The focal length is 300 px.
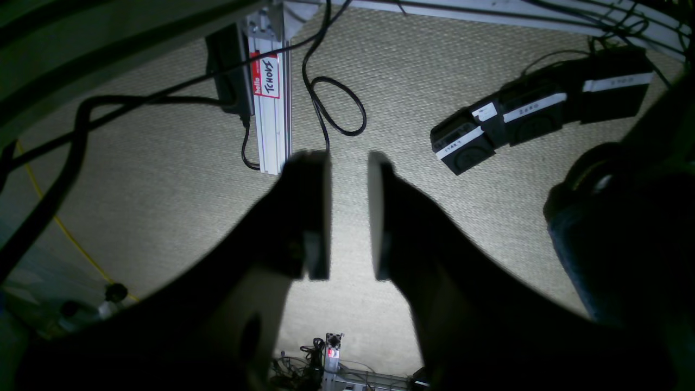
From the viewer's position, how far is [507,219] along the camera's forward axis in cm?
96.8

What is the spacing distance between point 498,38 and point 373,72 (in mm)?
296

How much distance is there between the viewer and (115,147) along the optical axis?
952 mm

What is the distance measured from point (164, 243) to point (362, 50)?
108.8 cm

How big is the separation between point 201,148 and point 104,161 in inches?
14.46

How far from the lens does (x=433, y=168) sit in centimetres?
89.0

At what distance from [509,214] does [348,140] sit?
1.861 ft

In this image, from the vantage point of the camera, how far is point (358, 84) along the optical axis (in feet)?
2.523

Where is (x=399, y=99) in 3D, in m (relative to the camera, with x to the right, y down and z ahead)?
(0.132, -0.253, 0.779)

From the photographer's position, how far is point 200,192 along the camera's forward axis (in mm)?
1038

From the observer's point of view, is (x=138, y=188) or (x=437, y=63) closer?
(x=437, y=63)

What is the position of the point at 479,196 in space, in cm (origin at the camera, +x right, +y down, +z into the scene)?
(40.6, 0.3, 92.8)

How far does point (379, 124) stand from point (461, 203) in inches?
14.72

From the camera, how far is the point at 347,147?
0.879 m

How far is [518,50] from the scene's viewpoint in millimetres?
696

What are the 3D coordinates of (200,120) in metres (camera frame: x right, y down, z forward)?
(-0.435, -0.220, 0.869)

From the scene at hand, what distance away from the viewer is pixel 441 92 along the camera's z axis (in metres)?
0.761

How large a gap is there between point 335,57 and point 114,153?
797 mm

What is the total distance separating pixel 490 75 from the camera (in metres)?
0.728

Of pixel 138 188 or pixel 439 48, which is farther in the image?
pixel 138 188
